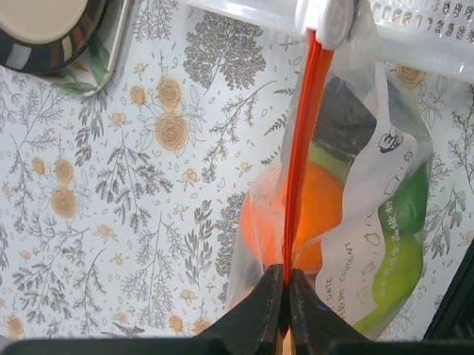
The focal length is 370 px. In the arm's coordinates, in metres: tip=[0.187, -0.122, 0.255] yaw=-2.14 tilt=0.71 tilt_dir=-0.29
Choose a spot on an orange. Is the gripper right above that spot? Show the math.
Orange: pixel (308, 249)
Spot straight below the gripper: (343, 201)
Error right in the picture ≈ 0.007 m, ignoring height (the point only appears left of the landing spot because of the viewpoint)
Error up in the picture ≈ 0.008 m, ignoring height (the point only appears below the landing spot because of the viewpoint)
Picture right, in the arm's axes = (cos(yaw), sin(yaw)) = (cos(-2.14), sin(-2.14)) = (-0.539, -0.842)
Picture up, in the arm's axes = (-sin(yaw), cos(yaw)) = (0.842, -0.539)
Move = error right × picture right + error up × picture up = 0.007 × (-0.539, -0.842) + 0.008 × (0.842, -0.539) = (0.003, -0.010) m
Target = tip + move = (0.187, -0.122) + (0.003, -0.010) = (0.190, -0.132) m
Distance to move = √(0.003² + (-0.010)²) = 0.010 m
Lined up (within 0.02 m)? 0.010 < 0.02, so yes
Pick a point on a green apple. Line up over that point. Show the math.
Green apple: pixel (400, 270)
Spot straight below the gripper: (343, 201)
Error right in the picture ≈ 0.050 m
Error up in the picture ≈ -0.021 m
Picture right, in the arm's axes = (cos(yaw), sin(yaw)) = (cos(-2.14), sin(-2.14)) = (-0.539, -0.842)
Picture up, in the arm's axes = (-sin(yaw), cos(yaw)) = (0.842, -0.539)
Move = error right × picture right + error up × picture up = 0.050 × (-0.539, -0.842) + (-0.021) × (0.842, -0.539) = (-0.045, -0.031) m
Target = tip + move = (0.187, -0.122) + (-0.045, -0.031) = (0.142, -0.153) m
Distance to move = √((-0.045)² + (-0.031)²) = 0.055 m
Already lined up (within 0.02 m)? 0.055 ≥ 0.02, so no
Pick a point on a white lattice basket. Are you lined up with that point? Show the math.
White lattice basket: pixel (435, 37)
Spot straight below the gripper: (343, 201)
Error right in the picture ≈ 0.078 m
Error up in the picture ≈ 0.151 m
Picture right, in the arm's axes = (cos(yaw), sin(yaw)) = (cos(-2.14), sin(-2.14)) = (-0.539, -0.842)
Picture up, in the arm's axes = (-sin(yaw), cos(yaw)) = (0.842, -0.539)
Move = error right × picture right + error up × picture up = 0.078 × (-0.539, -0.842) + 0.151 × (0.842, -0.539) = (0.085, -0.147) m
Target = tip + move = (0.187, -0.122) + (0.085, -0.147) = (0.272, -0.269) m
Distance to move = √(0.085² + (-0.147)²) = 0.170 m
Lined up (within 0.02 m)? 0.170 ≥ 0.02, so no
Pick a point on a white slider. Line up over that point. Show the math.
White slider: pixel (329, 18)
Spot straight below the gripper: (343, 201)
Error right in the picture ≈ 0.022 m, ignoring height (the point only appears left of the landing spot because of the viewpoint)
Error up in the picture ≈ 0.081 m
Picture right, in the arm's axes = (cos(yaw), sin(yaw)) = (cos(-2.14), sin(-2.14)) = (-0.539, -0.842)
Picture up, in the arm's axes = (-sin(yaw), cos(yaw)) = (0.842, -0.539)
Move = error right × picture right + error up × picture up = 0.022 × (-0.539, -0.842) + 0.081 × (0.842, -0.539) = (0.056, -0.062) m
Target = tip + move = (0.187, -0.122) + (0.056, -0.062) = (0.243, -0.184) m
Distance to move = √(0.056² + (-0.062)²) = 0.084 m
Already lined up (within 0.02 m)? 0.084 ≥ 0.02, so no
